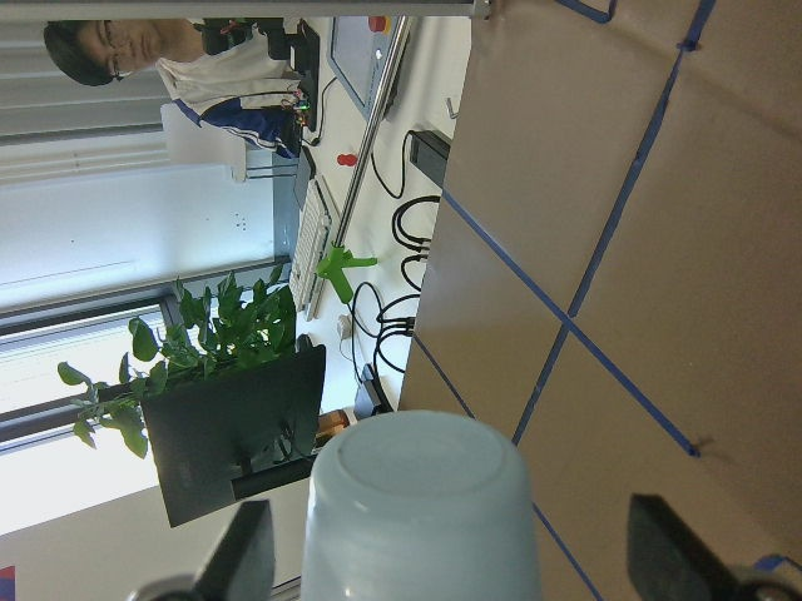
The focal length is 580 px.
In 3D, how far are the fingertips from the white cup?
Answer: 0.031 m.
